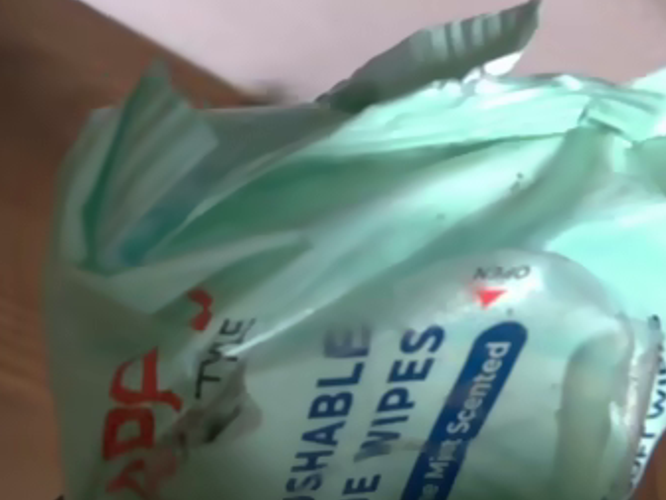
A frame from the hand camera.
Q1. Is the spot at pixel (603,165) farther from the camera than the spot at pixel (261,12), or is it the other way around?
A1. the spot at pixel (261,12)

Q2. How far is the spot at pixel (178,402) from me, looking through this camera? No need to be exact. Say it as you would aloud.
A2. six centimetres

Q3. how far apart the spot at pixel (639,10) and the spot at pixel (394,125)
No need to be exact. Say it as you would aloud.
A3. fifty-nine centimetres

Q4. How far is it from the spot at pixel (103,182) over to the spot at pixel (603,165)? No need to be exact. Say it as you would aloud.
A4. five centimetres

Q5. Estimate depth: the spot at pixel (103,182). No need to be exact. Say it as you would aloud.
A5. seven centimetres

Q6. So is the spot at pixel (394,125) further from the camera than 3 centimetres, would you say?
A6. yes

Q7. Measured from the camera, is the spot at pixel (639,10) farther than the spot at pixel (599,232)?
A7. yes

